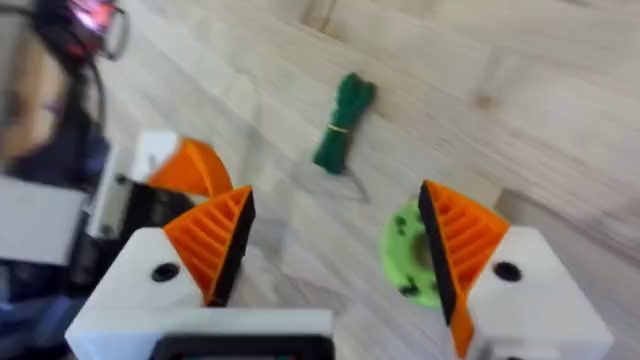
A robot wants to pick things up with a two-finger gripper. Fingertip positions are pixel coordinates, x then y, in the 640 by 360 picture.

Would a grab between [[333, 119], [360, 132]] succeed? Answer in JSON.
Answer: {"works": true}

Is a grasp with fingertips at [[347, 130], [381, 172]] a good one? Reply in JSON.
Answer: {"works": false, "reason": "finger_hits_object"}

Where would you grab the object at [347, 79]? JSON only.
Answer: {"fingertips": [[325, 121], [364, 145]]}

